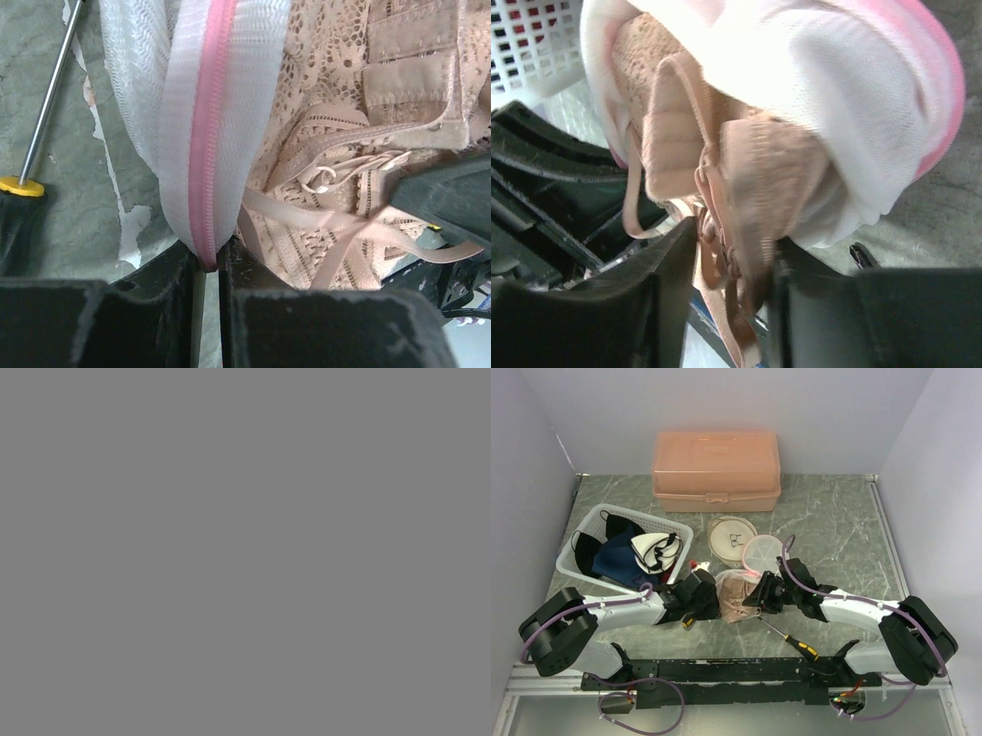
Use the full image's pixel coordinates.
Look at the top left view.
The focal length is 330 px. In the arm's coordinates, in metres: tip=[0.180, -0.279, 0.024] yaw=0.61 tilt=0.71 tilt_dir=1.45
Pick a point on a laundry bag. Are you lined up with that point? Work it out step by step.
Laundry bag: at (209, 114)
Where the gripper would land if lowered vertically: (199, 213)
Offset right in the picture ≈ -0.022 m (measured in the arm's xy plane; from this camera angle, the point appears right of the landing spot)
Offset up in the picture ≈ 0.057 m
Picture right, in the arm's axes = (cos(yaw), sin(yaw)) = (cos(0.61), sin(0.61)) = (0.820, 0.573)
Picture up, in the arm's axes = (-sin(yaw), cos(yaw)) = (-0.573, 0.820)
Move = offset right × picture right + offset up × picture up = -0.022 × (0.820, 0.573) + 0.057 × (-0.573, 0.820) = (-0.051, 0.034) m
New position = tip + move = (0.180, -0.279) + (-0.051, 0.034) = (0.129, -0.245) m
Distance to move = √((-0.051)² + 0.034²) = 0.061 m
Lined up (within 0.02 m)? 0.061 ≥ 0.02, so no
